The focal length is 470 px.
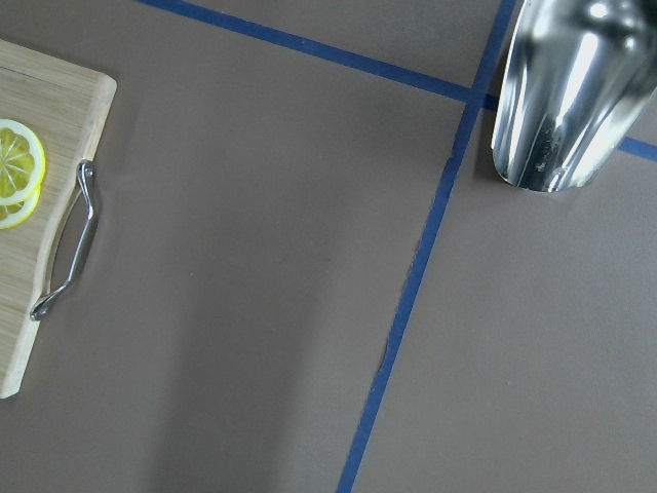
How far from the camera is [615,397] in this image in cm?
32.8

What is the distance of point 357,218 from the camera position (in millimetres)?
336

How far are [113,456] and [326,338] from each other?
0.591 ft

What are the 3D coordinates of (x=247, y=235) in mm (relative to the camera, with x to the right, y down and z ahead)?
(-59, -7, 340)

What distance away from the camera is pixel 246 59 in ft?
1.11

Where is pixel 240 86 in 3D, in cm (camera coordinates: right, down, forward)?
(-6.4, -11.3, 33.9)

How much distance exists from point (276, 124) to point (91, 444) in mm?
270

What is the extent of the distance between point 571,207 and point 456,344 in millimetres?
124

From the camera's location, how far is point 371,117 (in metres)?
0.33

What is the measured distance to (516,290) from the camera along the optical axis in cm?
33.1

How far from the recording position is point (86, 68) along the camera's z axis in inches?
13.55

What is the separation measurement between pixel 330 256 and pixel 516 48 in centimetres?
18.3

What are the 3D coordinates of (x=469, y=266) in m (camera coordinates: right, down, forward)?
(0.098, 0.015, 0.332)

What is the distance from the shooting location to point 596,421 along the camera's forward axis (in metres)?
0.33

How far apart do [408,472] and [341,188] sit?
0.679ft

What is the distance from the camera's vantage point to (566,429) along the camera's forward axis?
0.33m

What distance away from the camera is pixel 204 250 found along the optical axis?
0.34m

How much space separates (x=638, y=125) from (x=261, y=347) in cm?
30.4
